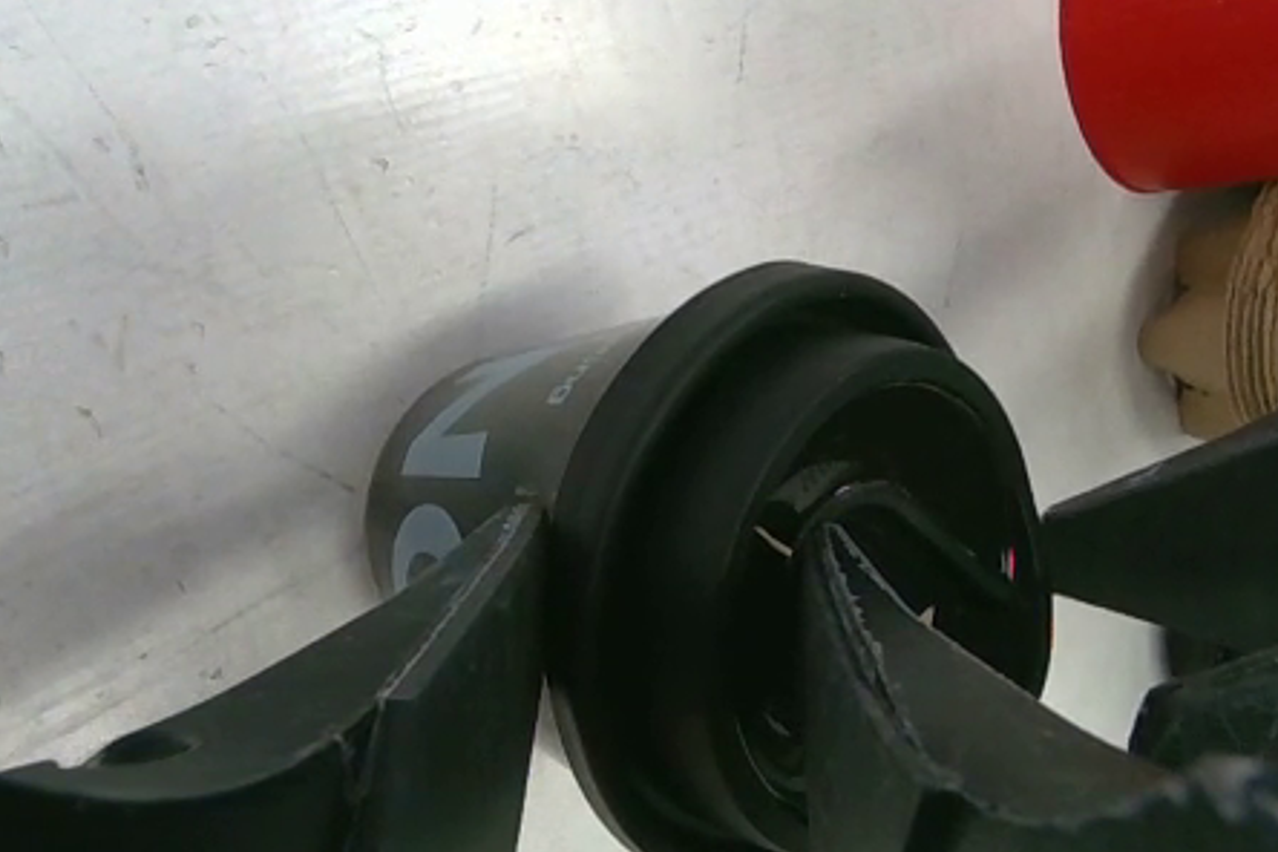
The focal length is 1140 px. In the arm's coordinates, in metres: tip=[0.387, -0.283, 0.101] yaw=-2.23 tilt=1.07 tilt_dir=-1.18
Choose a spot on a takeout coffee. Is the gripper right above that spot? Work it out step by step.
Takeout coffee: at (459, 464)
Spot straight below the gripper: (666, 543)
Gap right in the image ≈ -0.003 m
Gap up in the image ≈ 0.008 m
Image right, in the arm's axes = (cos(yaw), sin(yaw)) = (cos(-2.23), sin(-2.23)) = (-0.612, -0.790)
Image up, in the arm's axes = (-sin(yaw), cos(yaw)) = (0.790, -0.612)
Move = gap right * image right + gap up * image up = -0.003 * (-0.612, -0.790) + 0.008 * (0.790, -0.612) = (0.008, -0.003) m
New position = tip + move = (0.387, -0.283) + (0.008, -0.003) = (0.395, -0.286) m
Length of the move = sqrt(0.008^2 + (-0.003)^2) = 0.009 m
Lined up (within 0.02 m)? 0.009 < 0.02, so yes
